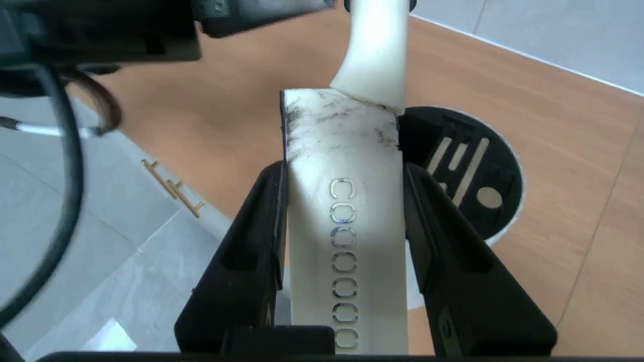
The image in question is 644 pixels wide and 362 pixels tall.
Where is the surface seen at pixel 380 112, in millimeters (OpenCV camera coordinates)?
(23, -27, 127)

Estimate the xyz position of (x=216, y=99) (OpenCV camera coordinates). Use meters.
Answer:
(-0.205, -0.165, 0.649)

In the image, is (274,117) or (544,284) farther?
(274,117)

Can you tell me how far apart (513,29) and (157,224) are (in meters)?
1.34

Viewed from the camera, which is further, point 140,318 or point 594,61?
point 140,318

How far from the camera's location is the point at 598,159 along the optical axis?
51.1 cm

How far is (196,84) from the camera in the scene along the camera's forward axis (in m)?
0.68

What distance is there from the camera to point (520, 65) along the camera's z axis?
0.62 m

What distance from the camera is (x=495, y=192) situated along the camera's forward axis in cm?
27.1

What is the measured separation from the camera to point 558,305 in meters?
0.40

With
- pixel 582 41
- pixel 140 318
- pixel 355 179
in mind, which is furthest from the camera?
pixel 140 318

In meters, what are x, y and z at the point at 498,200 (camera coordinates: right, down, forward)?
(0.146, 0.015, 0.268)

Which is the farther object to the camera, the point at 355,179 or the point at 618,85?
the point at 618,85

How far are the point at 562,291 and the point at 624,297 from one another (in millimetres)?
70

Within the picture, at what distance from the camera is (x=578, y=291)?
407 mm

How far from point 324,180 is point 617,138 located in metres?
0.63

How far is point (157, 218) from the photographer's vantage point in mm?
1321

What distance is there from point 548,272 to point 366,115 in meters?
0.43

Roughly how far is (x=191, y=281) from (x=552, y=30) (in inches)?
51.46

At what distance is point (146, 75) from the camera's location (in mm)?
710

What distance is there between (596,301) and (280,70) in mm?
636

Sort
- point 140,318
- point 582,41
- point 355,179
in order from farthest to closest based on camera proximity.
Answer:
1. point 140,318
2. point 582,41
3. point 355,179

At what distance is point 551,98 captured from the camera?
0.59 meters
